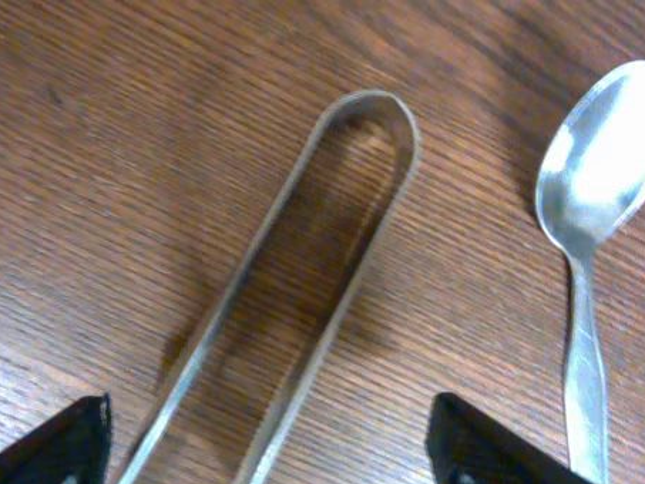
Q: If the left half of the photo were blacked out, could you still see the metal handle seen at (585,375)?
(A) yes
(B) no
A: A
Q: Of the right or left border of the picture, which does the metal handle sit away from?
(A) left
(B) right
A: A
